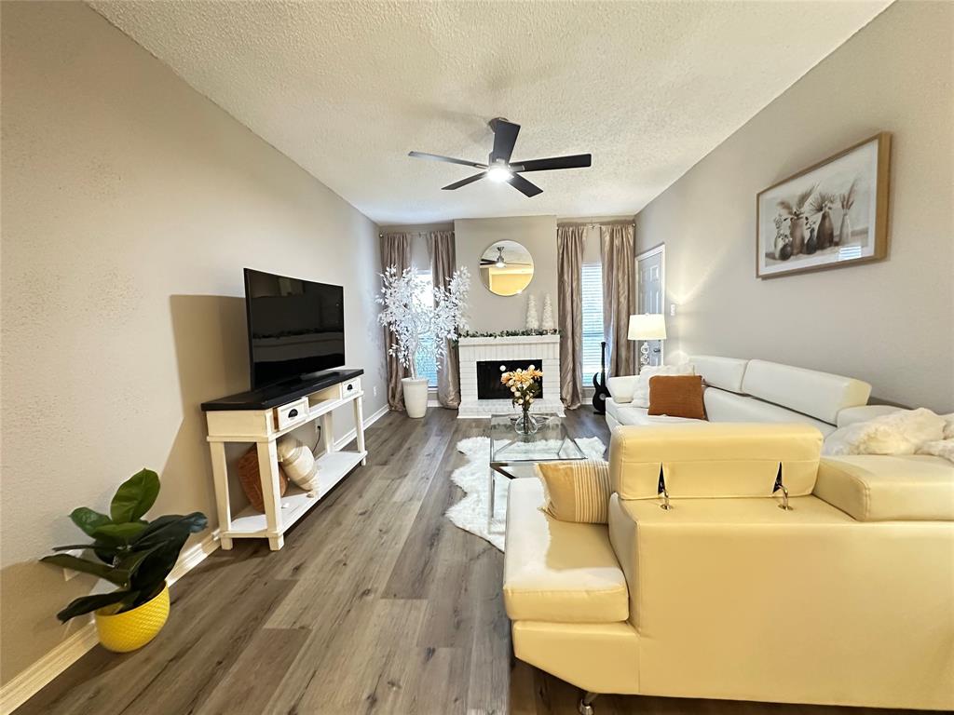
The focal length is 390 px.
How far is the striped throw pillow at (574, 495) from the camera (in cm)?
164.2
